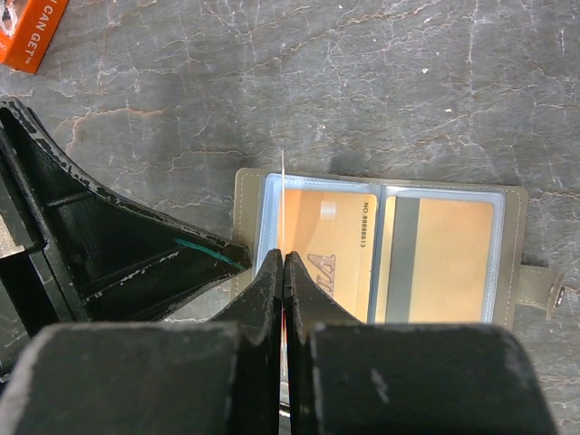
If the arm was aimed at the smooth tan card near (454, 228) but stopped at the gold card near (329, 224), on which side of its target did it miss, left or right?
left
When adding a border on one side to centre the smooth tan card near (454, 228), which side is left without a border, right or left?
left
